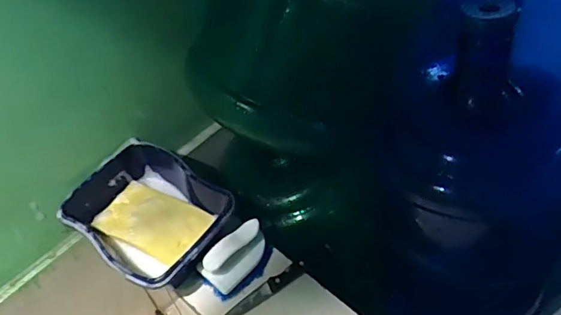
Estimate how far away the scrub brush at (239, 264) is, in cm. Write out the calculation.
Opposite edges: (205, 283), (265, 238)
True size across the line of sight ≈ 9.9 cm
Apparent size = √((265 - 205)² + (283 - 238)²) = 75 px
Focal length ≈ 460 px
Depth = focal length × true size / apparent size = 460 × 9.9 / 75 = 60.7 cm
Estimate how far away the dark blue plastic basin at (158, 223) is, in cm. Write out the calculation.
Opposite edges: (101, 164), (201, 257)
True size across the line of sight ≈ 18.9 cm
Apparent size = √((201 - 101)² + (257 - 164)²) = 137 px
Depth = focal length × true size / apparent size = 460 × 18.9 / 137 = 63.5 cm
